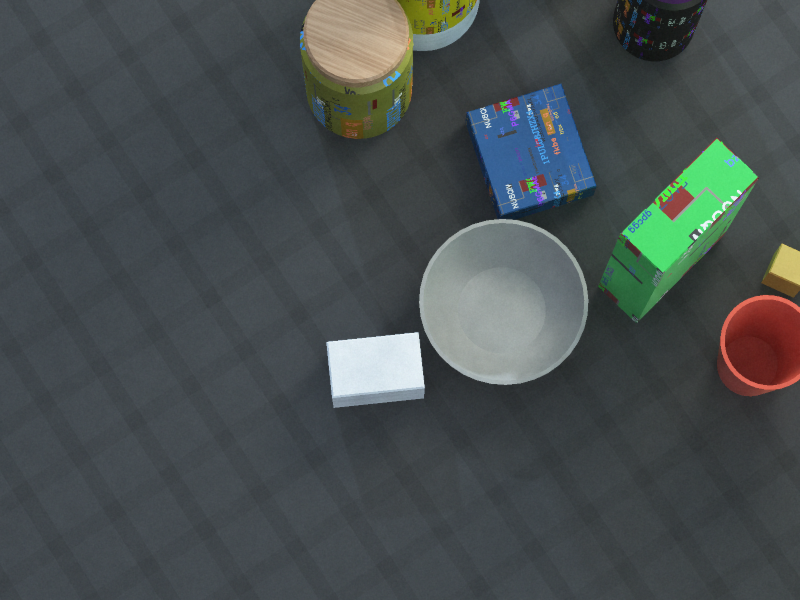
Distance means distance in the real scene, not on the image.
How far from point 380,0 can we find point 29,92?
303mm

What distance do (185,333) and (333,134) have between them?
18.8 centimetres

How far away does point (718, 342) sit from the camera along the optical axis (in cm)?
169.9

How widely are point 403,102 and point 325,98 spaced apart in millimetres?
74

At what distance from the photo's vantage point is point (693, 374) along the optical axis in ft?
5.56

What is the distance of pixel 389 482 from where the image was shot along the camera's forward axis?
167.8 centimetres

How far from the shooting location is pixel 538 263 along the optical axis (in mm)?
1698

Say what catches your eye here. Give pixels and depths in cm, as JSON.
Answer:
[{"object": "box", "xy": [530, 153], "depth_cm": 169.9}, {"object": "bowl", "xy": [503, 301], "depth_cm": 170.1}]

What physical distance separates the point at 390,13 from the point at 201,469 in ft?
1.19

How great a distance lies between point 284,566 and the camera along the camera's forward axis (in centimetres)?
166.5

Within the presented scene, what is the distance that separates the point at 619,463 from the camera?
66.18 inches

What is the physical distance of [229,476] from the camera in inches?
66.08

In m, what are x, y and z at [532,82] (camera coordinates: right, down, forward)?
(0.101, -0.165, 1.739)

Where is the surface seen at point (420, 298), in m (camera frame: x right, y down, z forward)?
(0.015, -0.001, 1.668)

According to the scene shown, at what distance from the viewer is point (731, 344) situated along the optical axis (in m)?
1.70

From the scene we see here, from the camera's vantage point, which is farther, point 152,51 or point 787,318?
point 152,51
